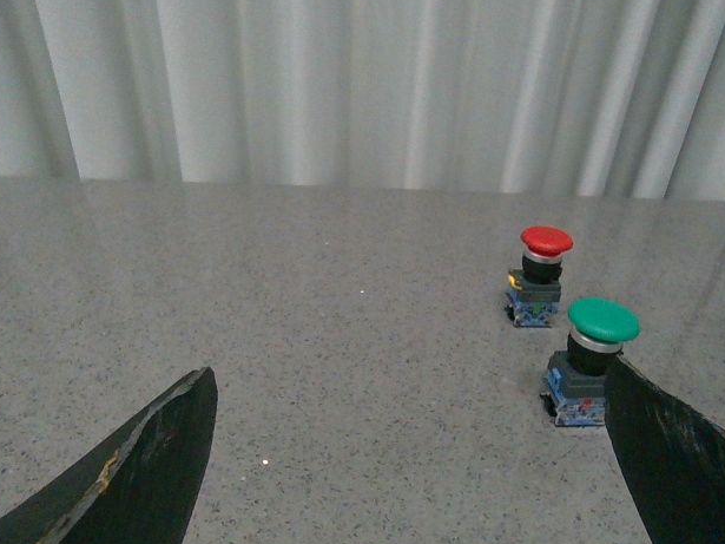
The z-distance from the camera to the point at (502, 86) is 0.62 metres.
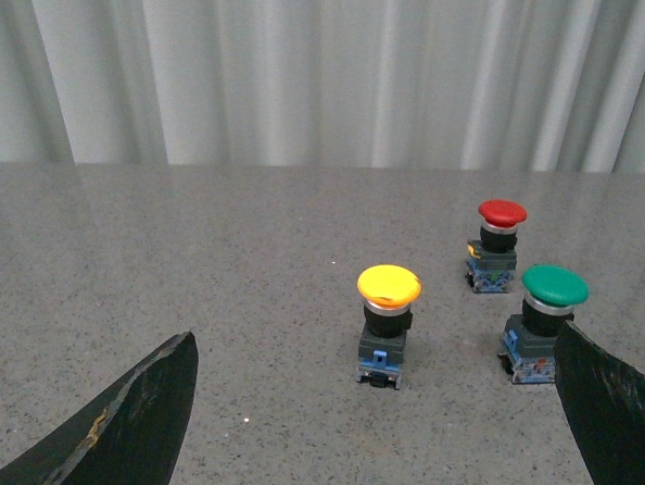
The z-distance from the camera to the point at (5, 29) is 0.61 metres.
